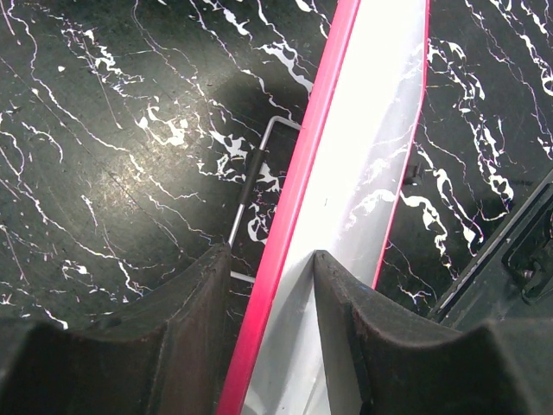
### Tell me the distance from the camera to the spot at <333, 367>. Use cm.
9.6cm.

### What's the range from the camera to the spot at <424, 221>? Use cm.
41.1cm.

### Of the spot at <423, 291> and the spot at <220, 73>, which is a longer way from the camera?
The spot at <423, 291>.

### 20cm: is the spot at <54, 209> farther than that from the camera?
Yes.

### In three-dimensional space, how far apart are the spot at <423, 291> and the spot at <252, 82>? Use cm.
28.6cm.

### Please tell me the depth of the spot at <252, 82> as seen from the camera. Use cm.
34.8cm.

